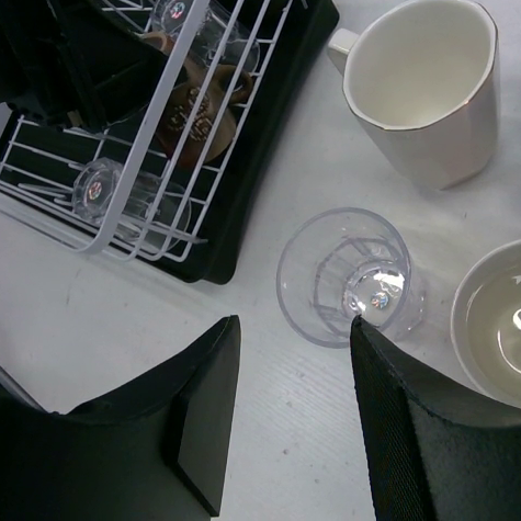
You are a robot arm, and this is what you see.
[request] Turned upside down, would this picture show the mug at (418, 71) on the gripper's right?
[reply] no
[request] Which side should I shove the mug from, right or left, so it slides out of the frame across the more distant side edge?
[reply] right
